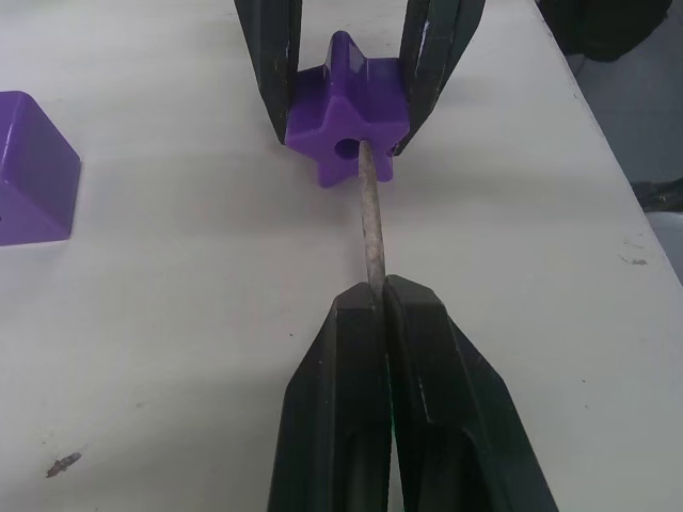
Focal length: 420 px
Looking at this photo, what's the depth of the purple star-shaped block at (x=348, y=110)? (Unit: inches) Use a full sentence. From the viewpoint of this photo, the purple star-shaped block at (x=348, y=110) is 4.1 in away.
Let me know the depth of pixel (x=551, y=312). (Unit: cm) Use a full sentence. Measured from the camera, pixel (x=551, y=312) is 11.6 cm away.
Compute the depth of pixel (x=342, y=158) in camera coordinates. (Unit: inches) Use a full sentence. In this image, the depth of pixel (x=342, y=158) is roughly 4.7 in.
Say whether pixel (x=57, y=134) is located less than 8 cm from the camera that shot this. no
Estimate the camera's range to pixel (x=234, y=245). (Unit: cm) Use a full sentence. Looking through the camera, pixel (x=234, y=245) is about 12.1 cm away.
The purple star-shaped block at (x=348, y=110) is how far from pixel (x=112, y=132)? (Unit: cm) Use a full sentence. Between pixel (x=112, y=132) and the purple star-shaped block at (x=348, y=110), the distance is 8.7 cm.
